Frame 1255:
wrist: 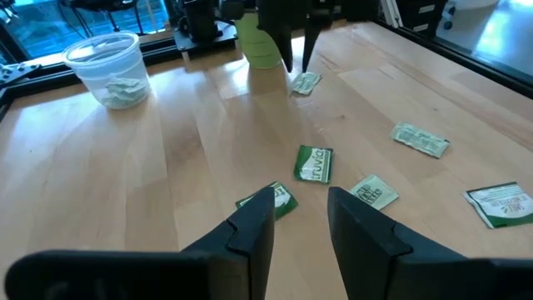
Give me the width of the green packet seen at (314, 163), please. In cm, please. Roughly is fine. 4 centimetres
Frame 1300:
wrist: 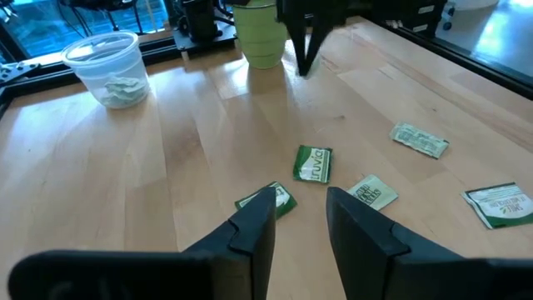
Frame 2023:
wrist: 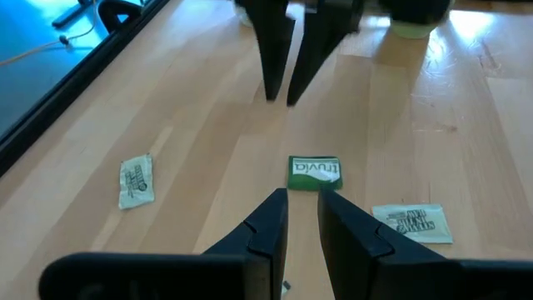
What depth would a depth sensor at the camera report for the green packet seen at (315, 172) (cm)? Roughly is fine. 27 centimetres
